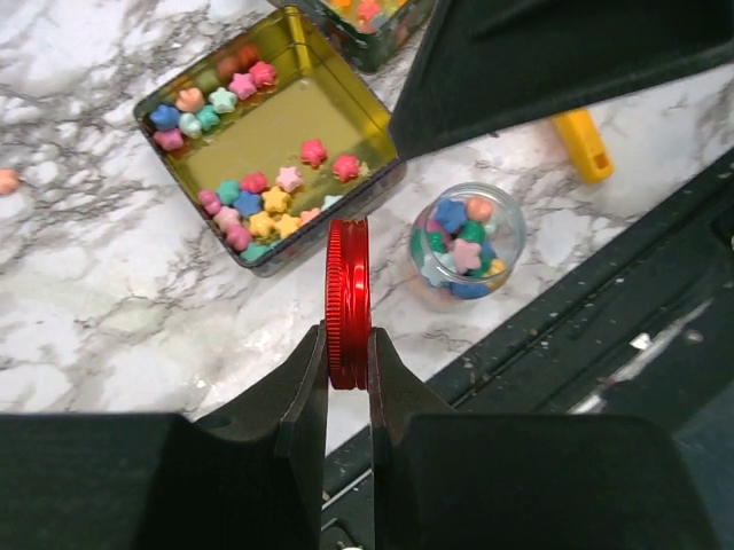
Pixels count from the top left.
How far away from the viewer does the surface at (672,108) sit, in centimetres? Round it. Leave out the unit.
42
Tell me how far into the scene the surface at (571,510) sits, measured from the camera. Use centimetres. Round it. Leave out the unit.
3
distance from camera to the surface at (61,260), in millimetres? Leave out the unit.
399
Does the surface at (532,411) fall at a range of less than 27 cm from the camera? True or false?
false
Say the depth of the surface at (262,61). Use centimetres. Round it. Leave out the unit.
42
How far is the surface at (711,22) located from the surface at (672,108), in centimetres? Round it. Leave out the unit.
41
